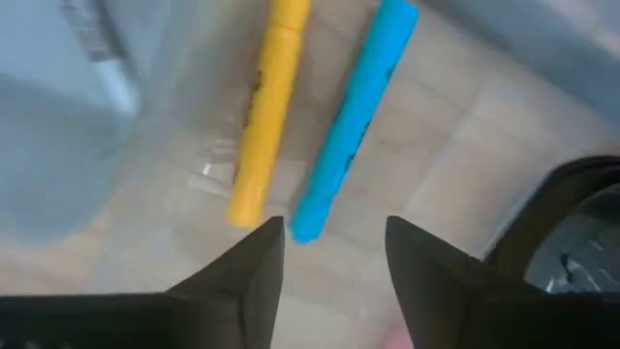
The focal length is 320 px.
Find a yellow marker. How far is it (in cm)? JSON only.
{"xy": [269, 119], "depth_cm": 14.1}
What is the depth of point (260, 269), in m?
0.069
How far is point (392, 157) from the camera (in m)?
0.176
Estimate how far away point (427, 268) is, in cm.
7.6
